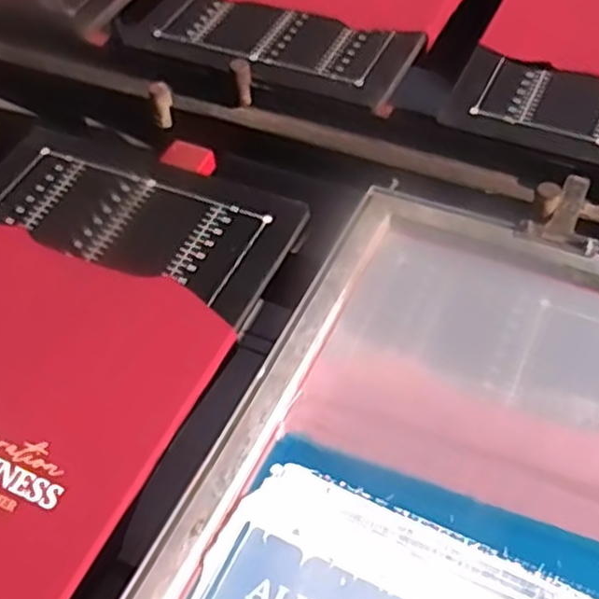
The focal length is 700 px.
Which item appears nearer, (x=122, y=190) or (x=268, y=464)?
(x=268, y=464)

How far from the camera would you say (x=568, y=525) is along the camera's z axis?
56.8 cm

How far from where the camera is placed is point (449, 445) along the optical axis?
622mm

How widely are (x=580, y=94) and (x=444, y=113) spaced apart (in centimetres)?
17.7

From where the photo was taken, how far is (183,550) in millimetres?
555

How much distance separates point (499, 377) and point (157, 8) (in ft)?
2.611

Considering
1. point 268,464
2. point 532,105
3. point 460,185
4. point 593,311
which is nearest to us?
point 268,464

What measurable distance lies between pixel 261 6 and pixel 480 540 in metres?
0.825

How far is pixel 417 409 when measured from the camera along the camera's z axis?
65.6 centimetres

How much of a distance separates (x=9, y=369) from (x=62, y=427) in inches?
3.96

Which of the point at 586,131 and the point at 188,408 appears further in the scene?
the point at 586,131

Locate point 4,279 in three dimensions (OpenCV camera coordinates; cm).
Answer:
(-32.8, -1.9, 79.1)

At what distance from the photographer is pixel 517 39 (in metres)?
1.002

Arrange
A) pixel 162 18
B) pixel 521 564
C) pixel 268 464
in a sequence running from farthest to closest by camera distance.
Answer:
1. pixel 162 18
2. pixel 268 464
3. pixel 521 564

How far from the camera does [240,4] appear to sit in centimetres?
108.3

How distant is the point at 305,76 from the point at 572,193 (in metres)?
0.407

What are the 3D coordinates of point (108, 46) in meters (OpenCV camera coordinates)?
(-0.276, -0.359, 1.079)

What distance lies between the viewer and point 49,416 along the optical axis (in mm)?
674

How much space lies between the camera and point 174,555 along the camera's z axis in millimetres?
551

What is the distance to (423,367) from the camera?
0.690 m

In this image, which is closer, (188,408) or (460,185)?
(188,408)

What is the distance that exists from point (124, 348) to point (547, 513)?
0.440 meters

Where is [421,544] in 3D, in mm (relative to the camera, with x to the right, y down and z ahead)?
(103, 208, 569)
